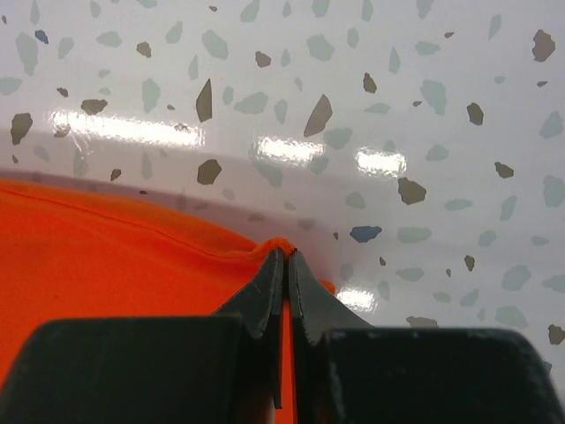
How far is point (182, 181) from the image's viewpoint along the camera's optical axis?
9.24 inches

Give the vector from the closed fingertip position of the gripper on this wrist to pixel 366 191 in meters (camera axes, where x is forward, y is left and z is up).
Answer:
(0.072, -0.050, 0.035)

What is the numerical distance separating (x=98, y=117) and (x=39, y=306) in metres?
0.15

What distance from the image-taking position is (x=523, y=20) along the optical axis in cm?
19.6

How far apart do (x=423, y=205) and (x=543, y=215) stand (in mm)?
72

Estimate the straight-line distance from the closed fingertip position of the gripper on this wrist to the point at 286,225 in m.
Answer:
0.08

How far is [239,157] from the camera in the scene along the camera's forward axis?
228 millimetres

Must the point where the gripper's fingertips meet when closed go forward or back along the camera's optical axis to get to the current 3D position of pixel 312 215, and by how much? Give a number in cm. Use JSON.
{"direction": "forward", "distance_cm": 7.8}

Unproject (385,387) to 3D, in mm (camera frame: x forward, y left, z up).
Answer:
(30, -8, -15)

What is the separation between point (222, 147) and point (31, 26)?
0.15m

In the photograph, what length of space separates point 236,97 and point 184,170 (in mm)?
59

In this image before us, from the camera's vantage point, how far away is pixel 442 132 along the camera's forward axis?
0.21 m

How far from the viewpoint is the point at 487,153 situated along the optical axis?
209 millimetres

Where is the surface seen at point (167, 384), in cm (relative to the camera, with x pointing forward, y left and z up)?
(3.0, 1.1, -1.5)

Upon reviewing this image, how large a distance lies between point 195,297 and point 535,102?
0.24 metres

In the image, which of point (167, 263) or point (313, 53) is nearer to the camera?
point (313, 53)

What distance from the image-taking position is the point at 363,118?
21.5cm

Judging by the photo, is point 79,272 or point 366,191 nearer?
point 366,191

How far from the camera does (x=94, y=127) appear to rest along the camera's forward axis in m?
0.24

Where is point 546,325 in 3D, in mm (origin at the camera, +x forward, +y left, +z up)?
(220, -165, -69)

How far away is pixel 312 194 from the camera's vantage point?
22.5cm

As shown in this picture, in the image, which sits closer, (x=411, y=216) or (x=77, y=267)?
(x=411, y=216)

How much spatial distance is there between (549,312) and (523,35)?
6.65 inches

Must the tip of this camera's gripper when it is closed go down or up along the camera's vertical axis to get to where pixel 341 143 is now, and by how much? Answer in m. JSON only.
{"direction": "up", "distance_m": 0.064}

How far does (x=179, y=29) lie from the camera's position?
0.721ft
